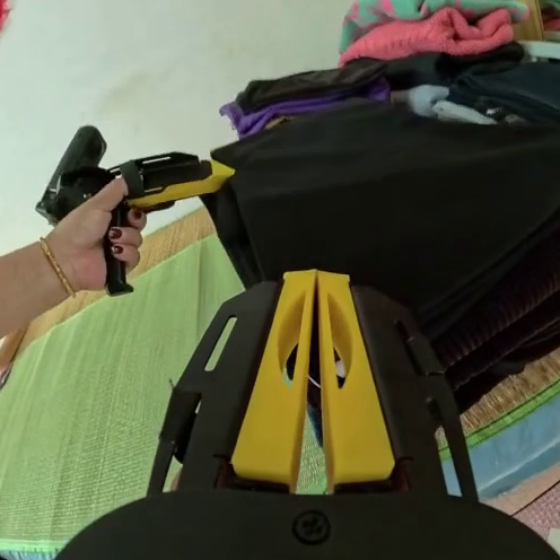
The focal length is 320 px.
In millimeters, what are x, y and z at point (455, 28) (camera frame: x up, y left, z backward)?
(501, -330, -450)

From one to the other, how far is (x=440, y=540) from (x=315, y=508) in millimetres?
23

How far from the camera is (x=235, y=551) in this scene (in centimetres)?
4.1

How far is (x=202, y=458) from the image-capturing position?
0.204ft

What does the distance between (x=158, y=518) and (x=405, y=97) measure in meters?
0.767

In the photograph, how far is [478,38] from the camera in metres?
0.456

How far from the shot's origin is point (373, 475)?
0.058m

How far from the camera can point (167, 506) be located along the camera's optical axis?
4.8cm

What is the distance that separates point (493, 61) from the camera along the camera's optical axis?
47.7cm

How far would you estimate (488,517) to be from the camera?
40 millimetres

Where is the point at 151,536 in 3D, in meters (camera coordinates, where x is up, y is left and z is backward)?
(-0.044, 0.024, -0.043)

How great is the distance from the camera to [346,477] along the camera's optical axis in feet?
0.193

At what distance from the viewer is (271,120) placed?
556 millimetres

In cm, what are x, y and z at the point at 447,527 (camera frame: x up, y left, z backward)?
(-4.3, -2.8, -4.0)
